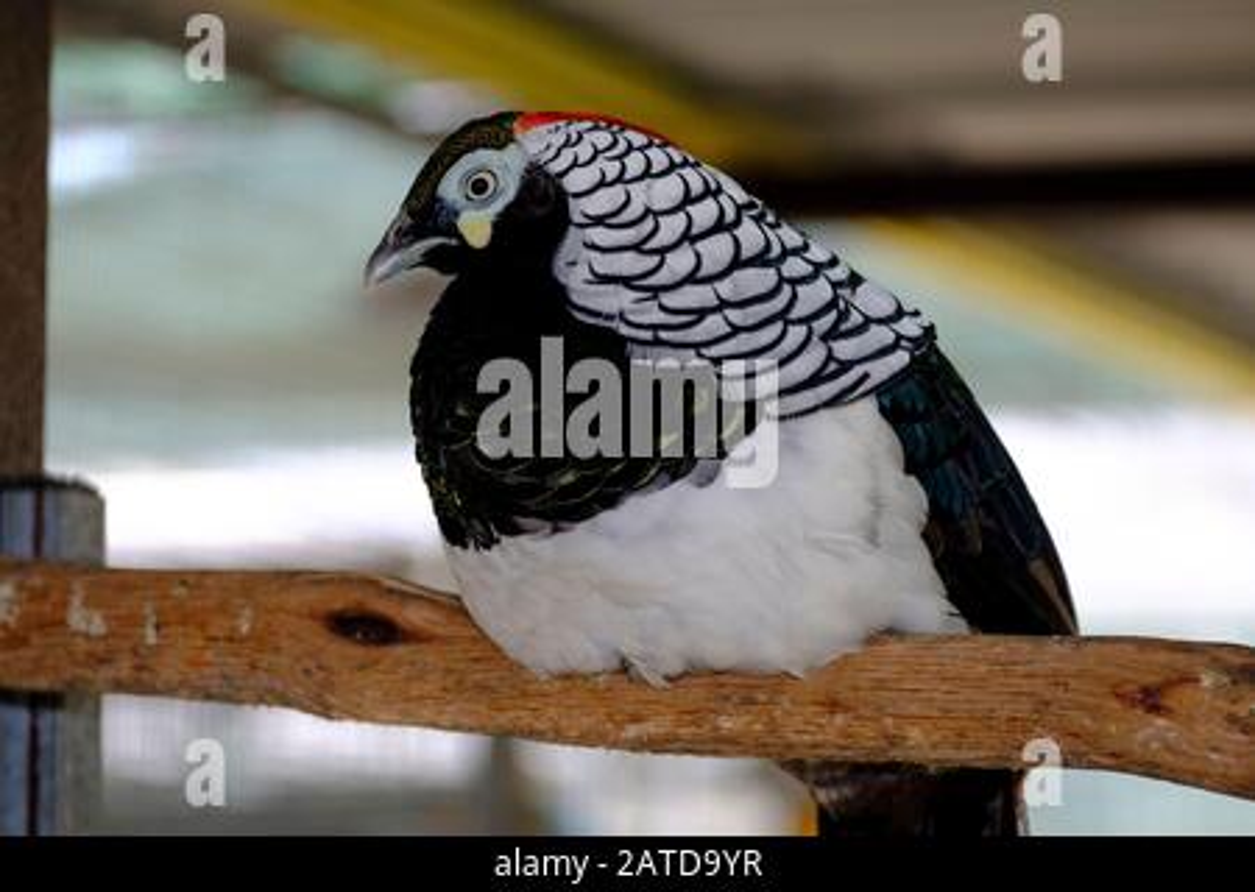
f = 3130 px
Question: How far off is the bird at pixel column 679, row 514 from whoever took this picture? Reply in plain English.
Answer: Maybe 40.0 inches.

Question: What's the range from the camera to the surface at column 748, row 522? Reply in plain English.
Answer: Estimated at 40.1 inches.

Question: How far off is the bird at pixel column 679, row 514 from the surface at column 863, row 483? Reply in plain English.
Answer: Roughly 2.6 inches.

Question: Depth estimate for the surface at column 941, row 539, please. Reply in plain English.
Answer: I'd say 41.9 inches.

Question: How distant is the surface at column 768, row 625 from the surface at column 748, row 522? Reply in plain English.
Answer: Straight line: 1.6 inches.

